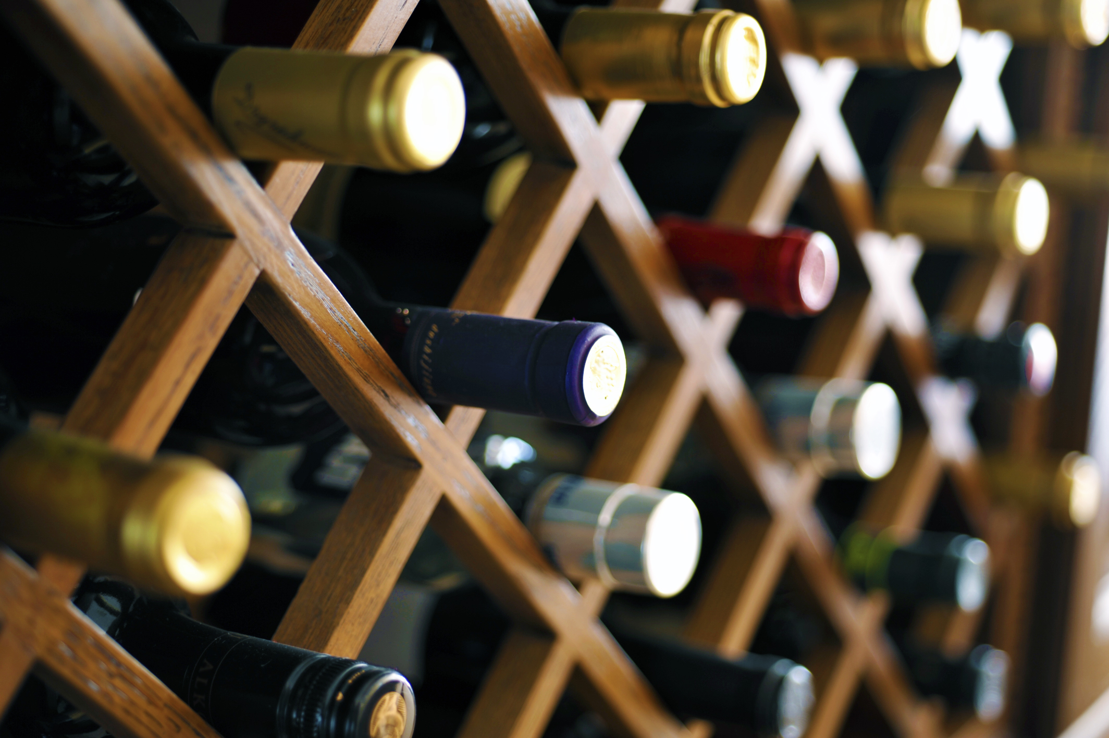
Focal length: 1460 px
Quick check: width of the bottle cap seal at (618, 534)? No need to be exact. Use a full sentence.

From the image, the width of the bottle cap seal at (618, 534) is estimated at 3 cm.

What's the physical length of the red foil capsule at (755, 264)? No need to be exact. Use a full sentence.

The estimate for the length of the red foil capsule at (755, 264) is 6 cm.

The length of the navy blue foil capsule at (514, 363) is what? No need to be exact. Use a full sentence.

The estimated length of the navy blue foil capsule at (514, 363) is 6 cm.

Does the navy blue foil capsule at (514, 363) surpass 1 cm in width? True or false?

true

